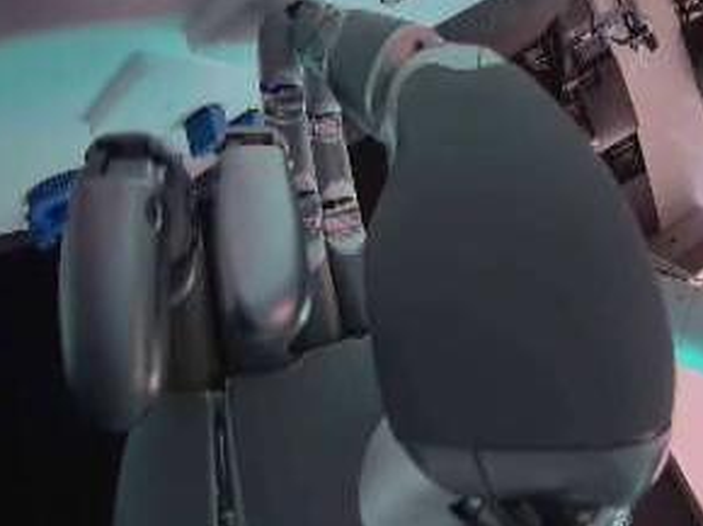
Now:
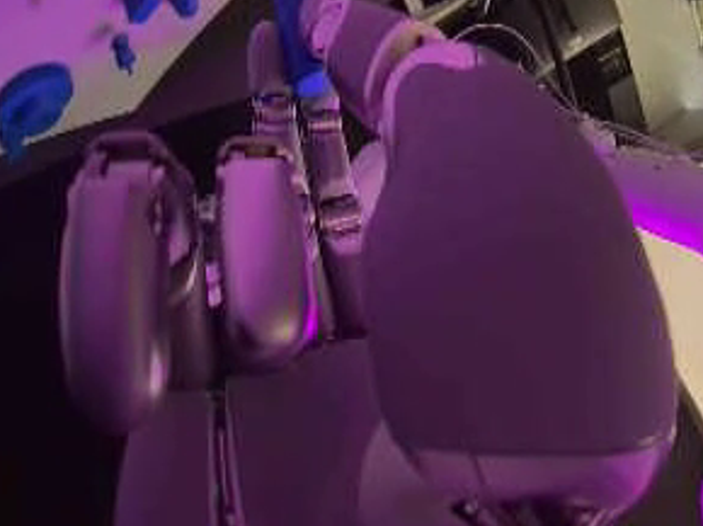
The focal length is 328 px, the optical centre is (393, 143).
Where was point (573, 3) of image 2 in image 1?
[592, 106]
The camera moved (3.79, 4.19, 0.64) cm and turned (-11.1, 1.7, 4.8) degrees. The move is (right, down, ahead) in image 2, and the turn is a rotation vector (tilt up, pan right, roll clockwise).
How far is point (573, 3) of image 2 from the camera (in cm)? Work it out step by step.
Same point in image 1: (592, 106)
Lens distortion: too large to triangulate
Depth by eye ≈ 127.9 cm
